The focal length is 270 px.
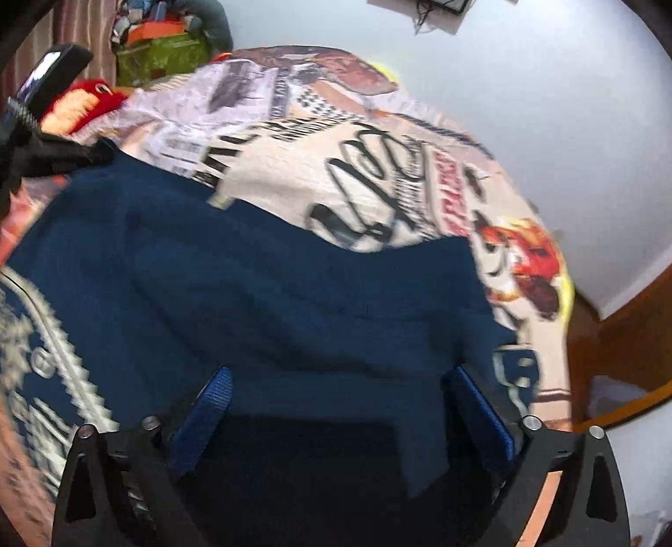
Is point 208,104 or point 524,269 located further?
point 208,104

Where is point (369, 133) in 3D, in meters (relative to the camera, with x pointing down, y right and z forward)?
(-0.165, 0.039, 0.285)

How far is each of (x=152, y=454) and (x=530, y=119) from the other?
145.4 cm

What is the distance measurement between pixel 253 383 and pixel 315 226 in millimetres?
123

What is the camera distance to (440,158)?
11.98 inches

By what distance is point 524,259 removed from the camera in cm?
25.8

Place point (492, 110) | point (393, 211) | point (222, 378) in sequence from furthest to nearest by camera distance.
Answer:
point (492, 110)
point (393, 211)
point (222, 378)

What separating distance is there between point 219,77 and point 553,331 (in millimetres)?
637

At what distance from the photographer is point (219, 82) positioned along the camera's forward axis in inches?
14.33

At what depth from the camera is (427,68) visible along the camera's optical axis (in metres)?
0.899

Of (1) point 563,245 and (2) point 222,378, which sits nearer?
(2) point 222,378

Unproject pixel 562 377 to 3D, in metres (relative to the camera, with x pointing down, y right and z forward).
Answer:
(0.093, 0.211, 0.170)

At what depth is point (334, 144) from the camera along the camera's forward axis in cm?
23.4

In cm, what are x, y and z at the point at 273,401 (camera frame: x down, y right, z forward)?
(5.2, -2.6, 9.9)

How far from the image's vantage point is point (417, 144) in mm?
300

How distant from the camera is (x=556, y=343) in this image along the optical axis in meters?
0.199

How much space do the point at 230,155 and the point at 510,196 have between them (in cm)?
37.3

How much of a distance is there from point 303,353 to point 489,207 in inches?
11.80

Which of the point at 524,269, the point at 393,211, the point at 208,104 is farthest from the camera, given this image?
the point at 208,104

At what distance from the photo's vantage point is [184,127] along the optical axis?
241 millimetres

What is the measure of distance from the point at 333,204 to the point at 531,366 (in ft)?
0.579

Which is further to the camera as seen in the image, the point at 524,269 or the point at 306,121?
the point at 306,121

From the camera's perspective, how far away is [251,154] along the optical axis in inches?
8.03
